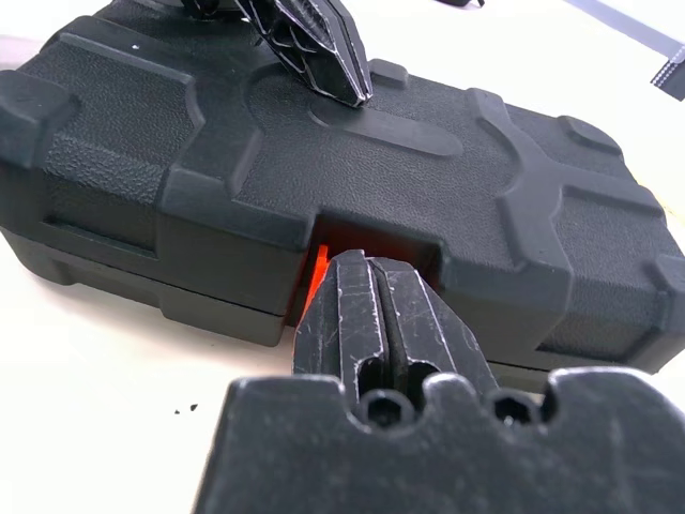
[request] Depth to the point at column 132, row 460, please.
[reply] 115 mm.
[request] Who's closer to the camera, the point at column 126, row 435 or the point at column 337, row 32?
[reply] The point at column 126, row 435.
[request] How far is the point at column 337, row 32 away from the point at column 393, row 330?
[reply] 123 mm.
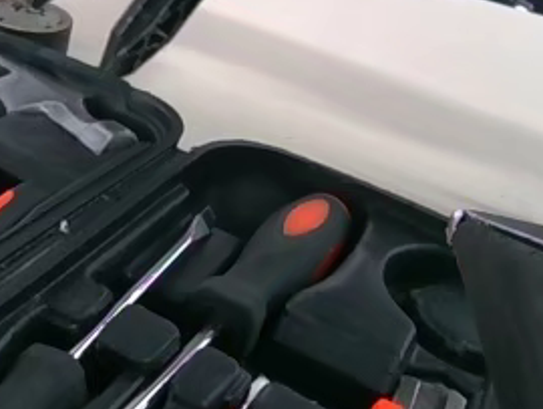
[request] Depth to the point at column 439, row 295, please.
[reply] 271 mm.
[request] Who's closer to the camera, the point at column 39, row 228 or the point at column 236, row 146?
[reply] The point at column 39, row 228.
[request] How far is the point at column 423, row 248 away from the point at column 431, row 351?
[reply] 46 mm.
